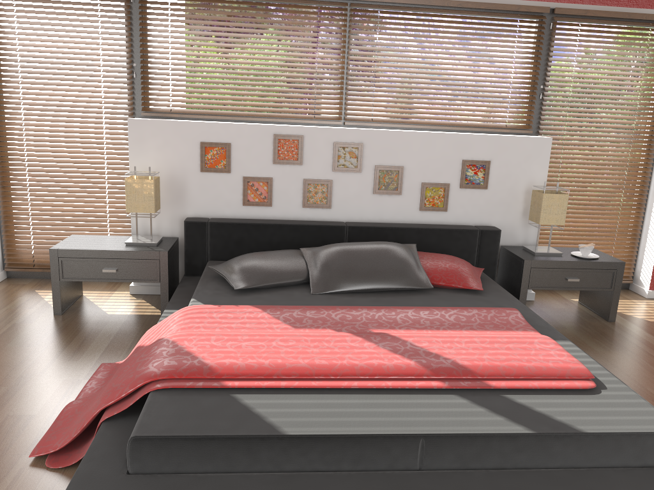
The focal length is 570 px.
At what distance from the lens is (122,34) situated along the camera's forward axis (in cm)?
383

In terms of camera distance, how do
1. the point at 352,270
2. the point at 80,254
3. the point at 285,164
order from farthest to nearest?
the point at 285,164, the point at 80,254, the point at 352,270

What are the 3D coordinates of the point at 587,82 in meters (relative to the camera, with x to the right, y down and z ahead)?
(1.92, -1.20, 4.17)

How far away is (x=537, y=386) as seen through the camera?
214 cm

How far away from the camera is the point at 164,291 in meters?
3.53

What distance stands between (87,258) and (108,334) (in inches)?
20.0

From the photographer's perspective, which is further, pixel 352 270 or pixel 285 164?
pixel 285 164

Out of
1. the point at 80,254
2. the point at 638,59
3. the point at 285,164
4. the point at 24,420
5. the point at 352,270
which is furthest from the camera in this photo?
the point at 638,59

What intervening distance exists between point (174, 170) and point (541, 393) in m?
2.69

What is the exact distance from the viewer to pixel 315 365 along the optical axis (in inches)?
85.1

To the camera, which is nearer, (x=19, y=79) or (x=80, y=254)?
(x=80, y=254)

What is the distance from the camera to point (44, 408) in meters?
2.45

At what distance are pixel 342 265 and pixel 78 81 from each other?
2.31 metres

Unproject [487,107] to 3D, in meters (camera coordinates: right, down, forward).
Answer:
(1.18, -1.01, 4.15)

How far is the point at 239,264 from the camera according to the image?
3257 millimetres

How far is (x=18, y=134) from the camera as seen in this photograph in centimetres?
392

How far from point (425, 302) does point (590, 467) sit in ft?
4.35

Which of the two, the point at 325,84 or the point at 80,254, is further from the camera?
the point at 325,84

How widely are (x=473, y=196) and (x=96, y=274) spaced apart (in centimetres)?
257

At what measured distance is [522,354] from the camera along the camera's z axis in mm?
2357

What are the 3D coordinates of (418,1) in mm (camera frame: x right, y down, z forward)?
(636, -1690, 3929)

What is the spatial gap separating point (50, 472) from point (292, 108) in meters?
2.85

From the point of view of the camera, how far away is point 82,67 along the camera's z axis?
12.7 feet
